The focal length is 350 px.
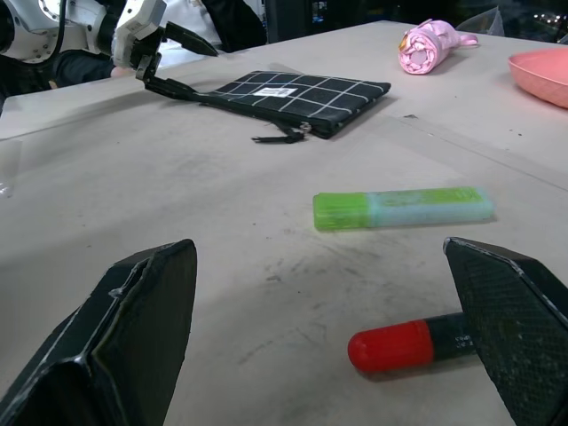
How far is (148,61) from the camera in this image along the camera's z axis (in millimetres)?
423

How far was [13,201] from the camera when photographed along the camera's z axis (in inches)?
11.61

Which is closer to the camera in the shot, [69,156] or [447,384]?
[447,384]

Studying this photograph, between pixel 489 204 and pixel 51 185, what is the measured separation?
352 mm

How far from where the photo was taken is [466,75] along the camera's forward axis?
446 millimetres

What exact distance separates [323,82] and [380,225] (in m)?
0.249

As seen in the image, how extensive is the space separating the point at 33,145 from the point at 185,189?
241 millimetres

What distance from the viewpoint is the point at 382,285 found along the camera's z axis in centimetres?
18.5

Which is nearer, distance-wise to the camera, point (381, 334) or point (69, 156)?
point (381, 334)

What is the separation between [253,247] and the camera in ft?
0.713

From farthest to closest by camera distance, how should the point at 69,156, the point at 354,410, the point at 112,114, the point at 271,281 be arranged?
the point at 112,114 → the point at 69,156 → the point at 271,281 → the point at 354,410

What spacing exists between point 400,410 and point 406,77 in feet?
1.436

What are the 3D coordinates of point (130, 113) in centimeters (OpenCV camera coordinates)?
(-19.3, -13.0, 44.4)

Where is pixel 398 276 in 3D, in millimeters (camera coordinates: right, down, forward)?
(64, 33, 189)

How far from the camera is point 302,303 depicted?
180mm

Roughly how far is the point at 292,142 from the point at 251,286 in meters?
0.179

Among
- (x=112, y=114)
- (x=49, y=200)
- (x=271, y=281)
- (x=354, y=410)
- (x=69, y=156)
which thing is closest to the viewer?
(x=354, y=410)

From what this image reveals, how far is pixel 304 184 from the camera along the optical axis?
27.2 cm

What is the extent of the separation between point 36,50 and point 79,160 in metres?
0.158

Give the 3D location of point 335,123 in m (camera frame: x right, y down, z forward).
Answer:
(0.051, -0.085, 0.325)

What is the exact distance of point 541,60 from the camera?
1.307ft

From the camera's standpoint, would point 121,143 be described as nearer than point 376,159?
No

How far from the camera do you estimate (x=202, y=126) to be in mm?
386
